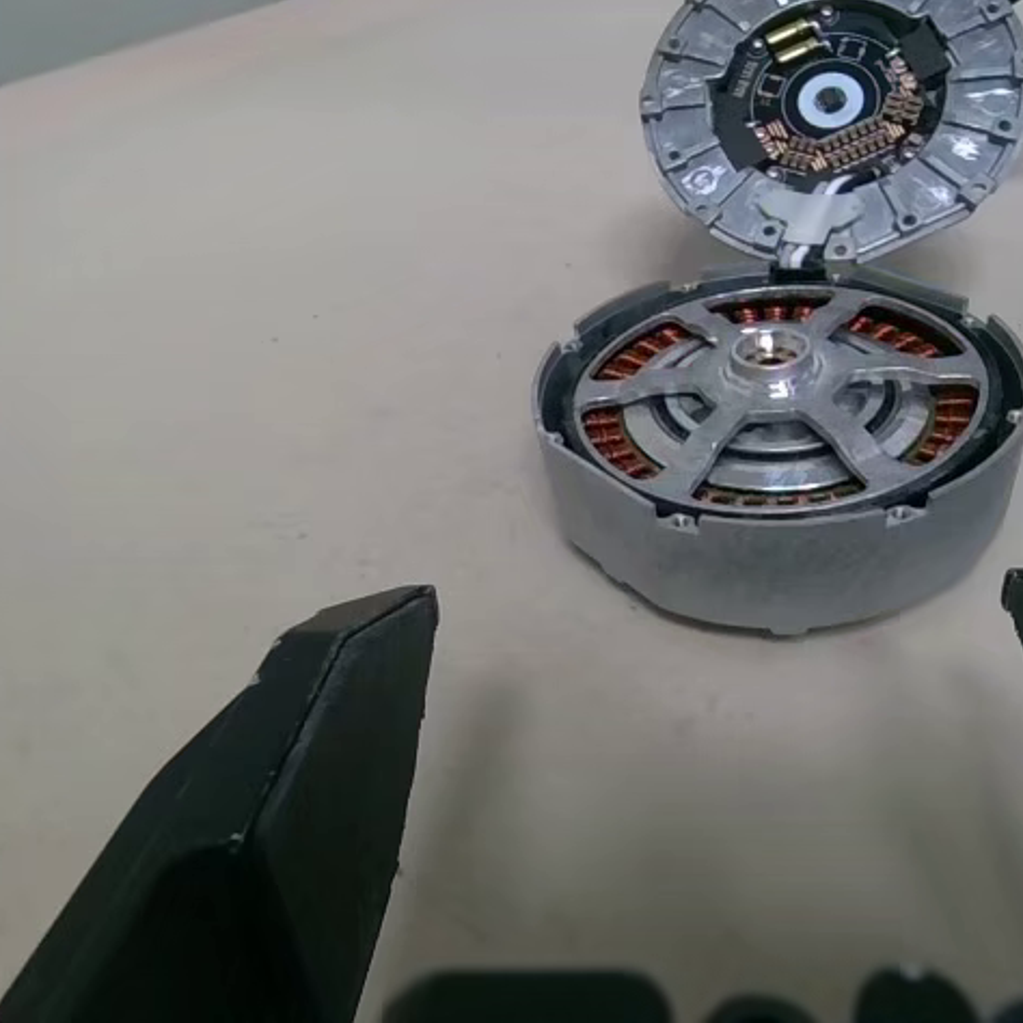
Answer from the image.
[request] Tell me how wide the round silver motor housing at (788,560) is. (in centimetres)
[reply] 8.0
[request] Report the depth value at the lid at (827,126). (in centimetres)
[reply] 19.2
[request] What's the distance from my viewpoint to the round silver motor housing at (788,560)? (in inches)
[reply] 5.2
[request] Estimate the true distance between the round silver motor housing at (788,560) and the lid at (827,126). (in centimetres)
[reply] 11.4
